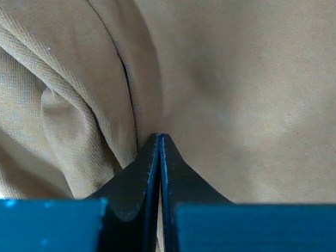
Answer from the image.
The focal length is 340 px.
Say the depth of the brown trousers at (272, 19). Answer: 13.0 cm
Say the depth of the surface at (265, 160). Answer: 15.1 cm
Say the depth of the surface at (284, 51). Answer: 13.4 cm
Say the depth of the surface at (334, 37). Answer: 12.8 cm
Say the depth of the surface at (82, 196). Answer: 15.7 cm
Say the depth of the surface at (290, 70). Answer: 13.6 cm
